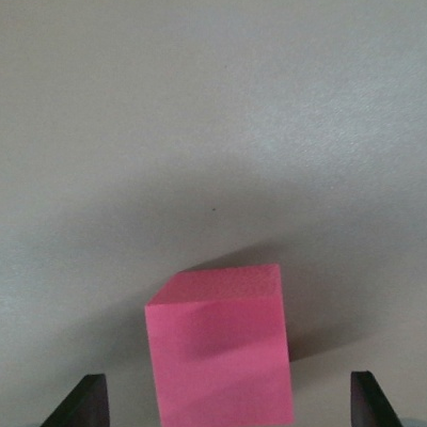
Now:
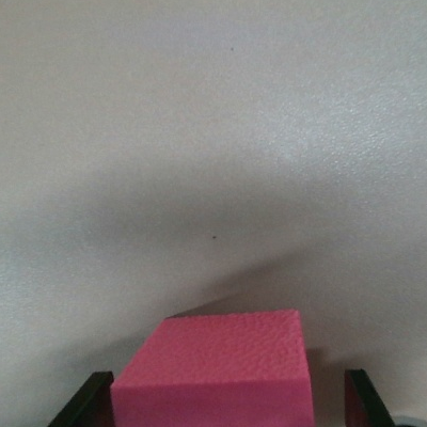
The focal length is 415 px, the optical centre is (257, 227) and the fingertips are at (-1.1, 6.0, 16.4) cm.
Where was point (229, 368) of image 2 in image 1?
[225, 294]
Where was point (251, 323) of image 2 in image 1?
[242, 272]
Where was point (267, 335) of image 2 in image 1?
[254, 277]
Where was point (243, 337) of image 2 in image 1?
[236, 279]
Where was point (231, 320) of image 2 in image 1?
[227, 271]
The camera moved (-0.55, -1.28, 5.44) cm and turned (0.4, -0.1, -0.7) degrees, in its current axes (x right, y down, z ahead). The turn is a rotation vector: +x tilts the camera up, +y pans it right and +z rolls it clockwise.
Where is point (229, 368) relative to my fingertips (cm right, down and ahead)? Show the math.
In image 1: (225, 294)
Lens distortion: small
Corrected for the turn = (225, 294) rotated by (-0.4, 0.1, 0.7) degrees = (225, 297)
Disparity in y = 297 − 368 = -71 px
Pixels from centre = 297 − 227 = 70 px
Depth = (focal length × move down − pixels from centre × move ahead) / disparity = (415 × (-1.28) − 70 × 5.44) / (-71) = (-531.2 − 380.8) / (-71) = -912 / (-71) = 12.8 cm
Right of the camera = (x − centre x) × depth / focal length = (229 − 257) × 12.8 / 415 = -0.9 cm
Down from the camera = (y − centre y) × depth / focal length = (368 − 227) × 12.8 / 415 = 4.3 cm
From the fingertips = (right, down, depth) − fingertips = (-0.9, 4.3, 12.8) − (-1.1, 6.0, 16.4) = (0.2, -1.7, -3.6) cm
Is that point where the fingertips would close? no
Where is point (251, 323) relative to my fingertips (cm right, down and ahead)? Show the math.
In image 1: (242, 272)
Lens distortion: small
Corrected for the turn = (242, 272) rotated by (-0.4, 0.1, 0.7) degrees = (242, 275)
Disparity in y = 275 − 323 = -48 px
Pixels from centre = 275 − 227 = 48 px
Depth = (focal length × move down − pixels from centre × move ahead) / disparity = (415 × (-1.28) − 48 × 5.44) / (-48) = (-531.2 − 261.12) / (-48) = -792.32 / (-48) = 16.5 cm
Right of the camera = (x − centre x) × depth / focal length = (251 − 257) × 16.5 / 415 = -0.2 cm
Down from the camera = (y − centre y) × depth / focal length = (323 − 227) × 16.5 / 415 = 3.8 cm
From the fingertips = (right, down, depth) − fingertips = (-0.2, 3.8, 16.5) − (-1.1, 6.0, 16.4) = (0.9, -2.2, 0.1) cm
Is that point where the fingertips would close? no
